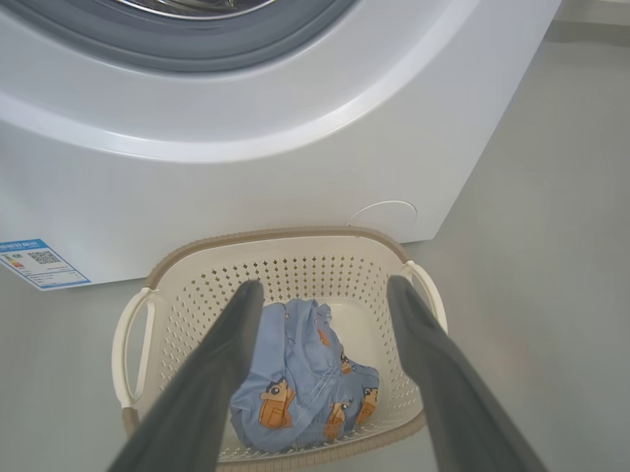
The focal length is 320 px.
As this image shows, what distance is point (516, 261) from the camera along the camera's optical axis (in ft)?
1.624

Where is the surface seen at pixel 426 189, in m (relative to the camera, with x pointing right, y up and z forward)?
(0.141, 0.057, 0.394)

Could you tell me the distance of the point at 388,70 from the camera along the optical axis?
0.269 metres

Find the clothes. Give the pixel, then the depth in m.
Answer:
[301,373], 0.293 m

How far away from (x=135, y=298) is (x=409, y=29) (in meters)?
0.331

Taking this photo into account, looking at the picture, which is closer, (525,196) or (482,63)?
(482,63)

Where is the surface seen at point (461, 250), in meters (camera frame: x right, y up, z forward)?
(0.237, -0.024, 0.505)

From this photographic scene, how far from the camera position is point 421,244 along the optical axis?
0.510 meters

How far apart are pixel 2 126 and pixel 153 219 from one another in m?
0.146

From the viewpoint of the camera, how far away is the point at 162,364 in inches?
12.44

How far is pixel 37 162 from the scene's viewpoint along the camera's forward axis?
10.72 inches

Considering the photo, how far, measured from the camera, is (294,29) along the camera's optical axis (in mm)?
236

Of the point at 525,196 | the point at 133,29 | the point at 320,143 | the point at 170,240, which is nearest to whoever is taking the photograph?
the point at 133,29

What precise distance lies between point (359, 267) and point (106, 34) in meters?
0.328

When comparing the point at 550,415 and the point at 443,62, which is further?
the point at 550,415

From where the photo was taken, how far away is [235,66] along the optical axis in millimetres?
253

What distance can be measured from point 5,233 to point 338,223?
1.186 feet

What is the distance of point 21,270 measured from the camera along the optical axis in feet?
1.283
